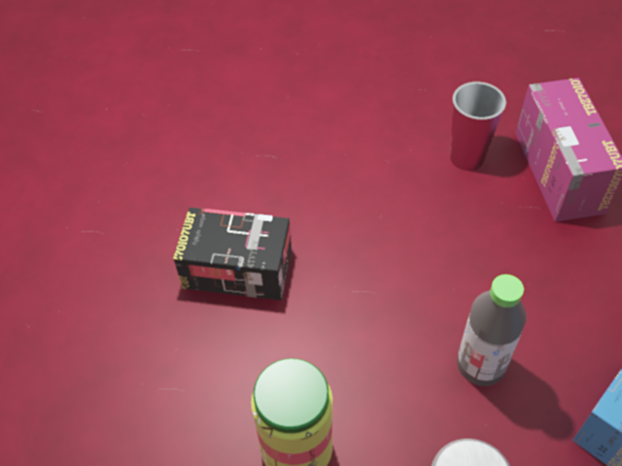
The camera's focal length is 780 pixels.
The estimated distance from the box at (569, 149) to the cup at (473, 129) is 12 centimeters.
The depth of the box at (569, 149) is 97 centimeters.
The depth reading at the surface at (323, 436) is 75 centimeters.
